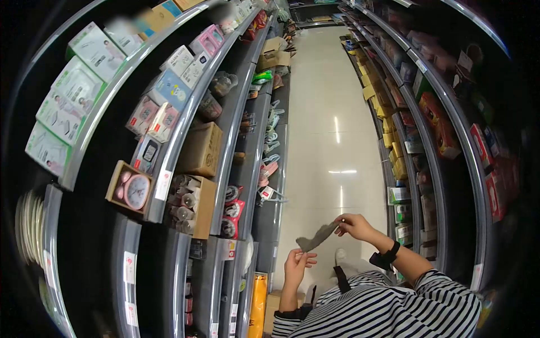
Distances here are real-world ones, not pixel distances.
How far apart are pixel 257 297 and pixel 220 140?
1.164 metres

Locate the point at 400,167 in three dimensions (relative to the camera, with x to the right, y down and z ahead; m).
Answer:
(0.997, -0.012, 1.023)

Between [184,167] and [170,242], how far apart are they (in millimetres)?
367

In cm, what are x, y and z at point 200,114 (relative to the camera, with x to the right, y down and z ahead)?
(-37.3, -29.4, 85.4)

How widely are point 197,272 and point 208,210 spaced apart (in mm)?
342

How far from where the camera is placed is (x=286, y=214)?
1.476 metres

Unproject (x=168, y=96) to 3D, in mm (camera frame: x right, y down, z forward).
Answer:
(-364, -262, 507)

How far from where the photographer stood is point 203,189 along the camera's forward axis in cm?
67.4

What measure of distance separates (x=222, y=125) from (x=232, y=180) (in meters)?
0.377

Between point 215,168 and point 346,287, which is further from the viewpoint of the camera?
point 215,168

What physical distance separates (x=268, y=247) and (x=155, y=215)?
102.9cm

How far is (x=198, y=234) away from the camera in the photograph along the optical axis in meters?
0.624

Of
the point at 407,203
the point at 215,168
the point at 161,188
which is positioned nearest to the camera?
the point at 161,188

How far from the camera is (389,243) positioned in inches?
13.22

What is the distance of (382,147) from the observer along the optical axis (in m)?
1.272

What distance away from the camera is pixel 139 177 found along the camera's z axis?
41.1 centimetres

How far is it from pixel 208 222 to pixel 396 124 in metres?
1.329

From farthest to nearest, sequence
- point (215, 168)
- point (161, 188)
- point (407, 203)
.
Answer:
point (407, 203)
point (215, 168)
point (161, 188)

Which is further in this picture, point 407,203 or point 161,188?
point 407,203

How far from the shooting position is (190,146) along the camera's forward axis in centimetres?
81.8

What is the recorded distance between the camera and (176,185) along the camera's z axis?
745 mm

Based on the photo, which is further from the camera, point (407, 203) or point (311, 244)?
point (407, 203)

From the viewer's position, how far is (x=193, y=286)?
65.0 centimetres
